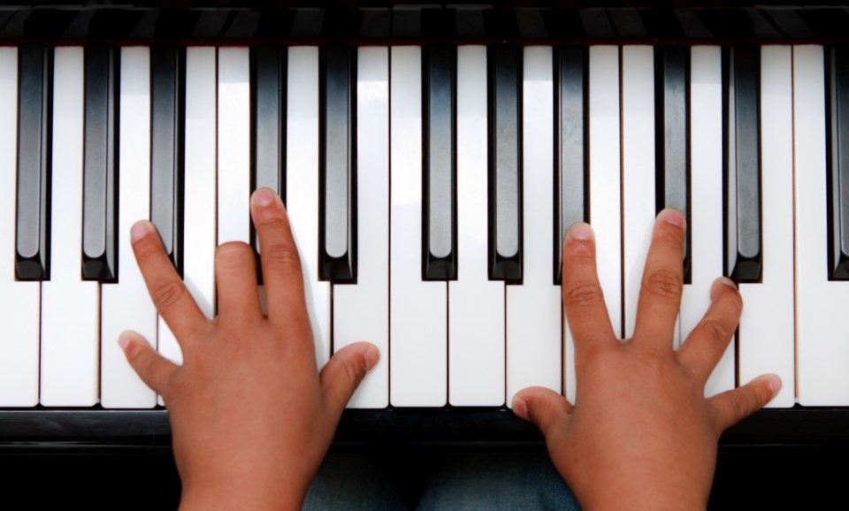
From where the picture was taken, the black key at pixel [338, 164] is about 35 centimetres away.
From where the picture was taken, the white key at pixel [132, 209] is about 35 centimetres away.
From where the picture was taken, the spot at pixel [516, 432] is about 35 centimetres away.
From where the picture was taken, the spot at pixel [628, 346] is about 35 centimetres away.
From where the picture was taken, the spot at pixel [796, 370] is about 35 centimetres away.
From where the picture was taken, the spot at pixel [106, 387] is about 35 centimetres away.
